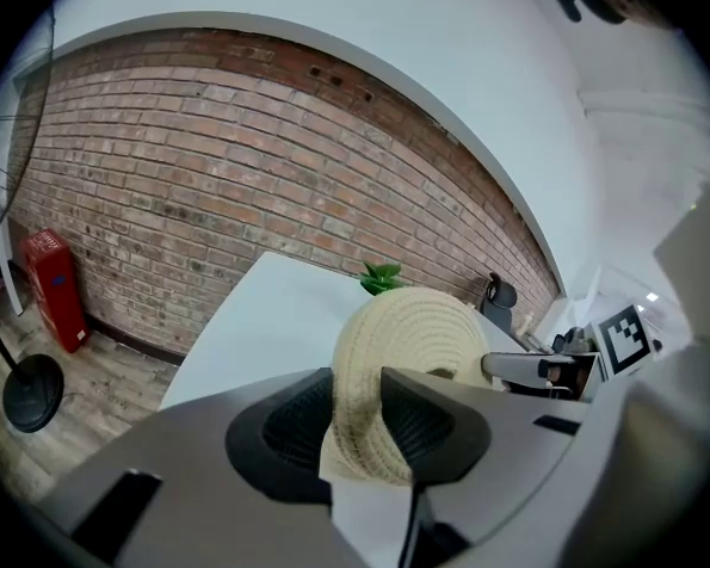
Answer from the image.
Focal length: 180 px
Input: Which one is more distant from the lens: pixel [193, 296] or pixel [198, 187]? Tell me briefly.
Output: Checking pixel [193, 296] against pixel [198, 187], the farther from the camera turns out to be pixel [193, 296].
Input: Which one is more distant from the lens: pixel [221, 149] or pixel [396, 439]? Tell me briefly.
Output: Checking pixel [221, 149] against pixel [396, 439], the farther from the camera turns out to be pixel [221, 149].
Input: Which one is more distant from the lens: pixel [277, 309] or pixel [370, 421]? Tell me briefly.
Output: Checking pixel [277, 309] against pixel [370, 421], the farther from the camera turns out to be pixel [277, 309].
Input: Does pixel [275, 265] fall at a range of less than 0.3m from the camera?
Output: No.
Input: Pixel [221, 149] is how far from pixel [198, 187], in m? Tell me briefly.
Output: The distance from pixel [198, 187] to pixel [221, 149] is 0.144m.
